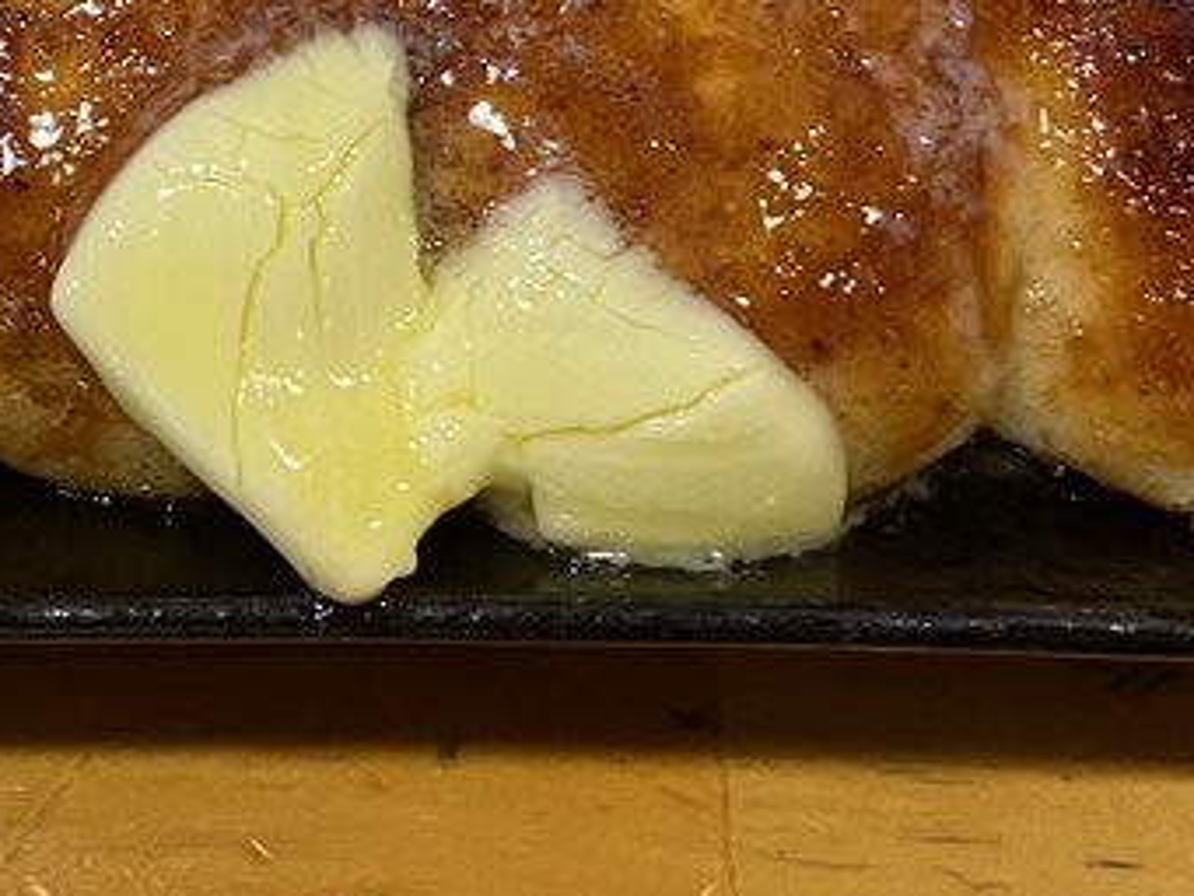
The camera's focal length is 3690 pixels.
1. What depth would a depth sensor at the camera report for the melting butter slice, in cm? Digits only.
26.4
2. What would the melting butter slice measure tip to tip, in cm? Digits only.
5.8
